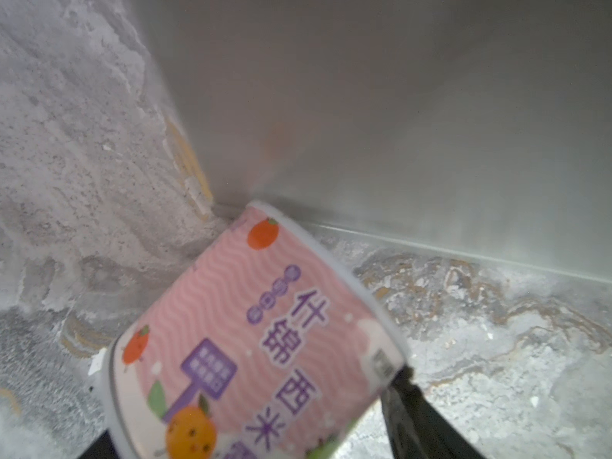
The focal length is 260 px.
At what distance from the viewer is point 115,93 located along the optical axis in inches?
4.68

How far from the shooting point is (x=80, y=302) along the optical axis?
108mm

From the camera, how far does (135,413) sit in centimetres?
5.6

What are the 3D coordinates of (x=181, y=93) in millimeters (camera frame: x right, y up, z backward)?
(-64, 65, -127)

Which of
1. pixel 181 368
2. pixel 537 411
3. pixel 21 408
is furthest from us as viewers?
pixel 537 411

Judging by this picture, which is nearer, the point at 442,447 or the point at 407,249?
the point at 442,447

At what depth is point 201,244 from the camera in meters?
0.12

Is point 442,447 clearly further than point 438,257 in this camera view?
No

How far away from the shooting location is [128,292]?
4.47 inches

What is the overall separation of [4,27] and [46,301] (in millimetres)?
122

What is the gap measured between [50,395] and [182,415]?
0.10 metres

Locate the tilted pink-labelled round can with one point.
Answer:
(254, 338)

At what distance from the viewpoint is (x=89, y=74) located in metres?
0.12

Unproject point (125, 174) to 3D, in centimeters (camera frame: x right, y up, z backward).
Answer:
(-8.8, 2.5, -11.7)

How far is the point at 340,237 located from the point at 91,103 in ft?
0.45

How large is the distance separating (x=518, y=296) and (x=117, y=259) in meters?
0.22

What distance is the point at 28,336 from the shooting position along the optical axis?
3.99 inches

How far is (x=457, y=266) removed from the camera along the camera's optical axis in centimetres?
15.9
